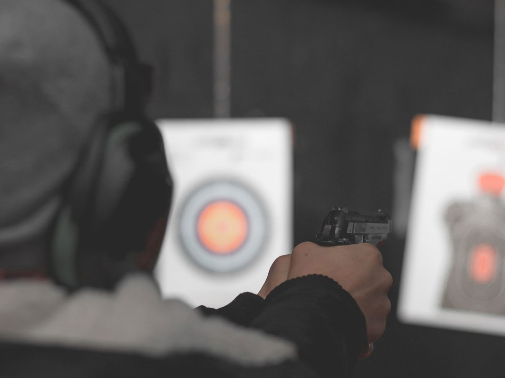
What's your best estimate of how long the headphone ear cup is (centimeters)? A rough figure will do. 11 cm.
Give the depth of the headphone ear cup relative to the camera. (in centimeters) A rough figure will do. 39 cm.
